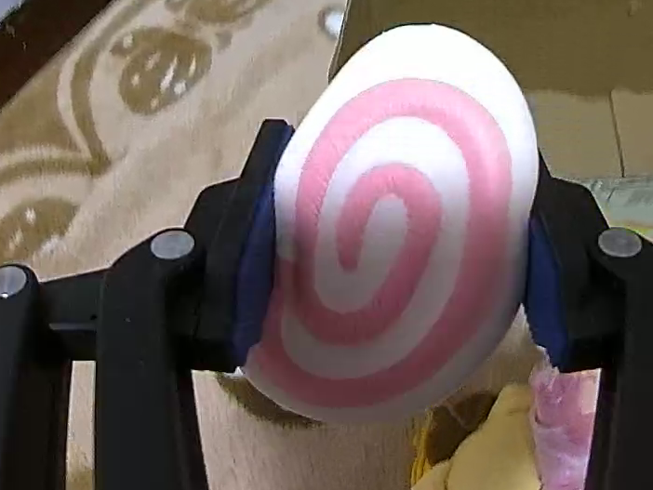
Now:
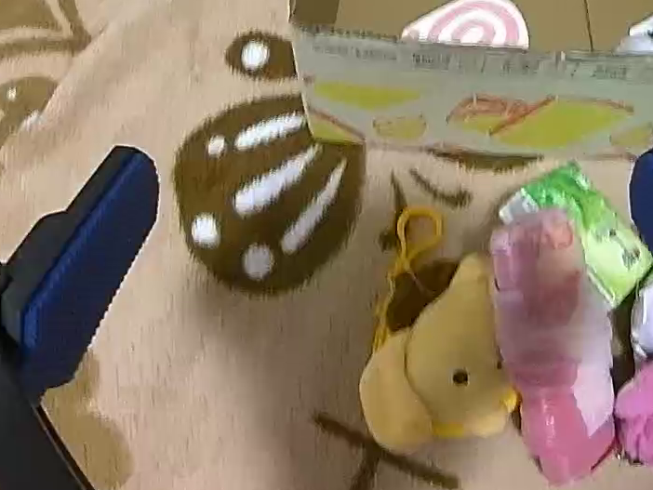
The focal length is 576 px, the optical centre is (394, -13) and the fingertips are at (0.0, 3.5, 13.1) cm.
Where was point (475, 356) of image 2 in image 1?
[516, 484]
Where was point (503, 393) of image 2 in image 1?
out of view
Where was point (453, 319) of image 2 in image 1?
[493, 449]
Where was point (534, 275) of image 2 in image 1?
[575, 408]
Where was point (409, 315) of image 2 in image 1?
[448, 448]
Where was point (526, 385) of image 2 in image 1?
out of view
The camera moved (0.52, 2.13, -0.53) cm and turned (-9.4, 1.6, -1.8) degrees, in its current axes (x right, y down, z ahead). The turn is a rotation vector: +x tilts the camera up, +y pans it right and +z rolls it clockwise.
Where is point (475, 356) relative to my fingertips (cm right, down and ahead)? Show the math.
Same point in image 1: (516, 484)
Lens distortion: too large to triangulate
Estimated depth ≈ 20.4 cm
Right of the camera ≈ 3.4 cm
Down from the camera ≈ 15.5 cm
From the fingertips = (right, down, depth) - fingertips = (3.4, 15.5, 20.4) - (0.0, 3.5, 13.1) = (3.4, 12.0, 7.3) cm
Between the fingers? no
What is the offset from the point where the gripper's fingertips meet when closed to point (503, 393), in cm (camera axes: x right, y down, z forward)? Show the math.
Same point in image 1: out of view, so can't triangulate
Estimated depth ≈ 19.7 cm
Right of the camera ≈ 4.6 cm
Down from the camera ≈ 17.3 cm
From the fingertips = (right, down, depth) - fingertips = (4.6, 17.3, 19.7) - (0.0, 3.5, 13.1) = (4.6, 13.8, 6.6) cm
Between the fingers? no
